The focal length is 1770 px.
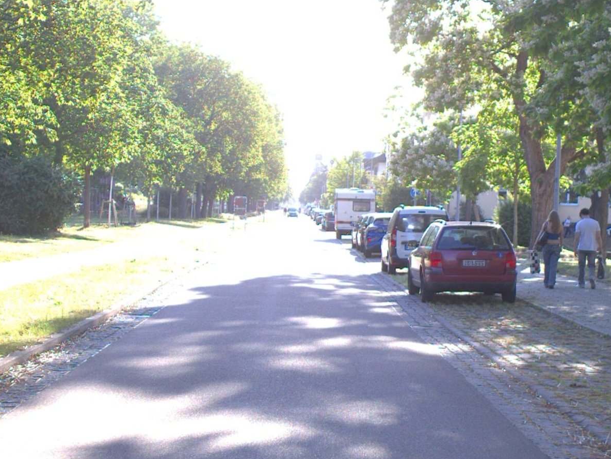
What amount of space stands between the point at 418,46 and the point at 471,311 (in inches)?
1305

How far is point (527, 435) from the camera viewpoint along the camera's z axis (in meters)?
12.7

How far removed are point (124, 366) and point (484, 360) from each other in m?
4.81

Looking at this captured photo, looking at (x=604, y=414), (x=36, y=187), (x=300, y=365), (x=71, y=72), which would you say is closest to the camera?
(x=604, y=414)

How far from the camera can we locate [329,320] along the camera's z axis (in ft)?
85.5

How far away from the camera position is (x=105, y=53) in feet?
130

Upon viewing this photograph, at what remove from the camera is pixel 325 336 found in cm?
2241

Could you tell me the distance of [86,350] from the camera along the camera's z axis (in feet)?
62.7

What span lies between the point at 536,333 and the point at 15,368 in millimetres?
10615

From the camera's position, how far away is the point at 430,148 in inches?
3136

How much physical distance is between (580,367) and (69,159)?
45002 mm

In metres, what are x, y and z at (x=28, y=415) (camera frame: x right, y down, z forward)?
(-2.00, 1.34, 12.79)

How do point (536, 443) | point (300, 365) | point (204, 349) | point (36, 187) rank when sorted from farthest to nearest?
point (36, 187)
point (204, 349)
point (300, 365)
point (536, 443)

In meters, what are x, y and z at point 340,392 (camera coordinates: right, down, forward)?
(0.30, 1.40, 15.25)

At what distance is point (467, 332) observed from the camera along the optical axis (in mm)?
25126

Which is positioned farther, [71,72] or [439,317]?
[71,72]

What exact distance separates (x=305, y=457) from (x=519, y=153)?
5945 cm

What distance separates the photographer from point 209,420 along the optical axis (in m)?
12.7

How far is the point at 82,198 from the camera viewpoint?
58.7 meters

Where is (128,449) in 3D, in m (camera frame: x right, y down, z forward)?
(-1.11, 1.36, 11.05)

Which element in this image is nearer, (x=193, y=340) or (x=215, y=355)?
(x=215, y=355)

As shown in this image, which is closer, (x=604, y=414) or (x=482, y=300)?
(x=604, y=414)

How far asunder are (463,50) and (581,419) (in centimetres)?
4611
